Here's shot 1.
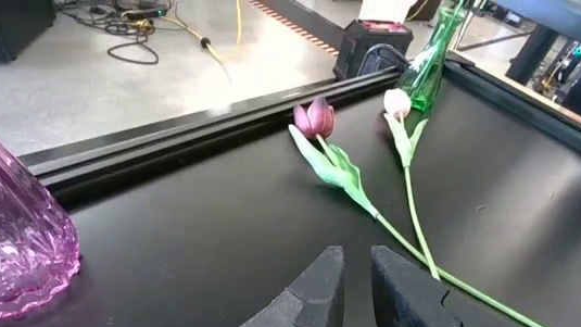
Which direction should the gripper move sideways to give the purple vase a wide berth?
Right.
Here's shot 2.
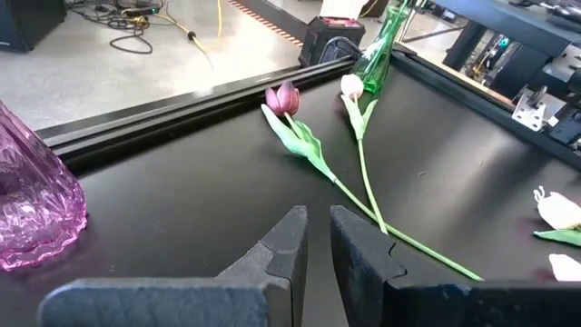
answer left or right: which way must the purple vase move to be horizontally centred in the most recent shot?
Right.
